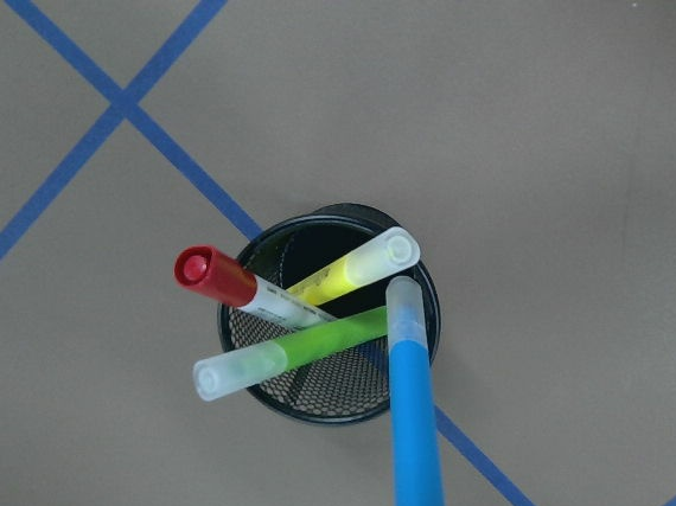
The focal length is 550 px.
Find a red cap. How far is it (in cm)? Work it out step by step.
Location: (209, 273)
Endpoints: (208, 296), (224, 255)
Size in the image = sqrt((224 - 208)^2 + (296 - 255)^2) = 44 px
True size: about 1.5 cm
Distance = focal length * true size / size in the image = 550 * 1.5 / 44 = 18.8 cm
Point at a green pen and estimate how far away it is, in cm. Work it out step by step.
Location: (230, 372)
Endpoints: (286, 335), (297, 367)
Size in the image = sqrt((297 - 286)^2 + (367 - 335)^2) = 34 px
True size: about 1.4 cm
Distance = focal length * true size / size in the image = 550 * 1.4 / 34 = 22.6 cm
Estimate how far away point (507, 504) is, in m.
0.345
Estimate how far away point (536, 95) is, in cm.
29.2
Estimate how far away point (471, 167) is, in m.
0.301
